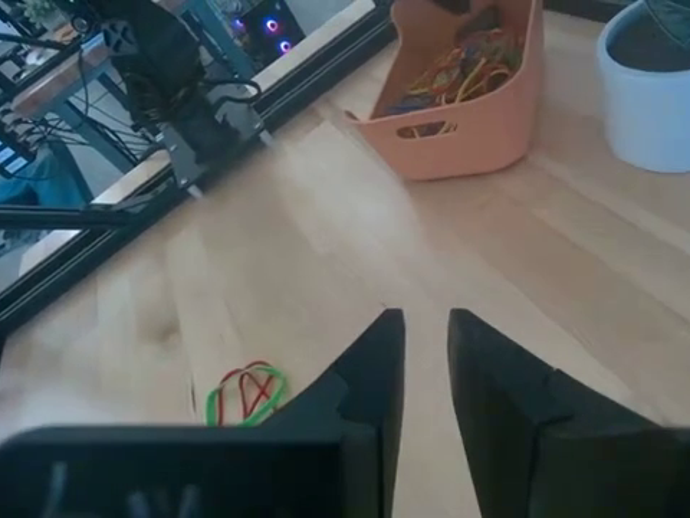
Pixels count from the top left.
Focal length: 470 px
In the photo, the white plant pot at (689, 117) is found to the right of the gripper.
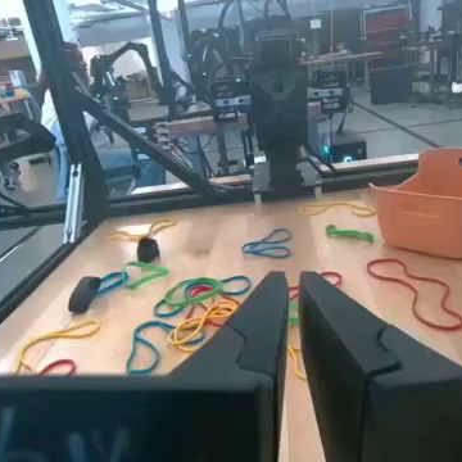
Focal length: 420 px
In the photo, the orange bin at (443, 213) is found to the right of the gripper.
